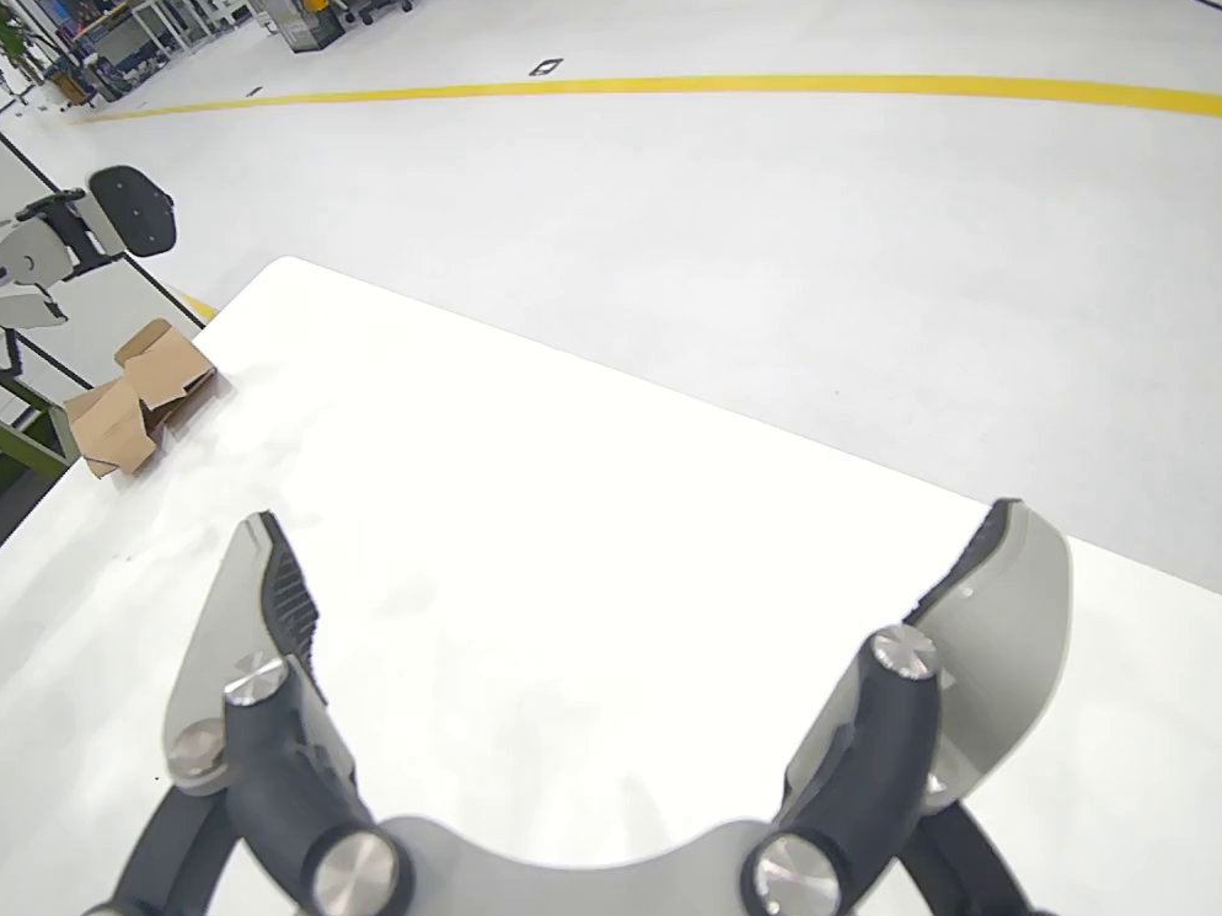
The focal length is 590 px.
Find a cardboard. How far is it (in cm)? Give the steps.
Location: (117, 421)
Endpoints: (83, 455), (192, 344)
Size in pixels = sqrt((192 - 83)**2 + (455 - 344)**2) = 156 px
Actual size ~ 15.3 cm
Distance from the camera = focal length * actual size / size in pixels = 590 * 15.3 / 156 = 57.9 cm
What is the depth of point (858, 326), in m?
1.155
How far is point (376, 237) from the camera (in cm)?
190.1
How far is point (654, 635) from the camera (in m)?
0.313
